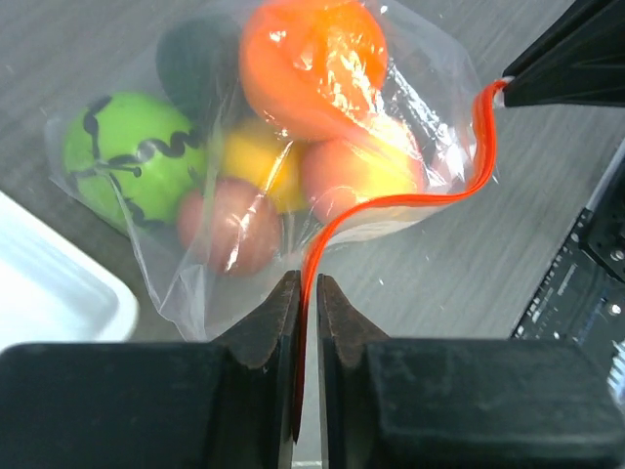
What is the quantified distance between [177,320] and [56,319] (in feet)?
0.250

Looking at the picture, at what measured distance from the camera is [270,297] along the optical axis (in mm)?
114

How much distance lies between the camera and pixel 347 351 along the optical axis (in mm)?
74

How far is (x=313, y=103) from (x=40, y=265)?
0.685 ft

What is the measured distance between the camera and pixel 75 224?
0.864ft

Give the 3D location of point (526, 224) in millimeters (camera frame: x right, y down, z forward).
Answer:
(210, -12, 373)

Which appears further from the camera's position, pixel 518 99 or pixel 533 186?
pixel 533 186

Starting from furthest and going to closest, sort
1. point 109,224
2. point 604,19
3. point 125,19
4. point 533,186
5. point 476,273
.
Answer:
point 533,186, point 476,273, point 125,19, point 109,224, point 604,19

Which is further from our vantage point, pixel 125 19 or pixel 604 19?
pixel 125 19

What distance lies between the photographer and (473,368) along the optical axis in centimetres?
3.3

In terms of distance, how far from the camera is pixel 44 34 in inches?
10.90

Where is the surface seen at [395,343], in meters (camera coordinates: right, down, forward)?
(0.008, 0.011, 0.038)

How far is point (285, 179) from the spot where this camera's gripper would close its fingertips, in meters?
0.095

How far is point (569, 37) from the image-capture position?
0.624 ft

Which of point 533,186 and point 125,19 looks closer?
point 125,19

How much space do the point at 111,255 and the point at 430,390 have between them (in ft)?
0.915

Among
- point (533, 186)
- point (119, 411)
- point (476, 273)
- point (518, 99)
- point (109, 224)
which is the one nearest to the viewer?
point (119, 411)

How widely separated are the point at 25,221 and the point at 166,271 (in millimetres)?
98

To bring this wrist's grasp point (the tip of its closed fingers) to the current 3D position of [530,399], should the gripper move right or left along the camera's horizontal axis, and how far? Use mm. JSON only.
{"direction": "right", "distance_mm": 20}

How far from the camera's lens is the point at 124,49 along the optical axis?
11.45 inches

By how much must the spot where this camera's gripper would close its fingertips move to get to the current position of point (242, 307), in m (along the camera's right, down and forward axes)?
(-0.048, 0.034, 0.127)

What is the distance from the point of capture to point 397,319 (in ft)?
1.048

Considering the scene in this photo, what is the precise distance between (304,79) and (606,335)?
39.1 cm

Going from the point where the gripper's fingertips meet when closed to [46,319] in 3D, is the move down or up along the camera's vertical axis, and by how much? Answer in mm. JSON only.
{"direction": "down", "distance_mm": 38}

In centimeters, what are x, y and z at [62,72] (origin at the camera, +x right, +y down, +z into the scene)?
(-18.2, -11.9, 27.6)

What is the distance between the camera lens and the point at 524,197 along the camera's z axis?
0.377m

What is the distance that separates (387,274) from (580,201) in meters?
0.240
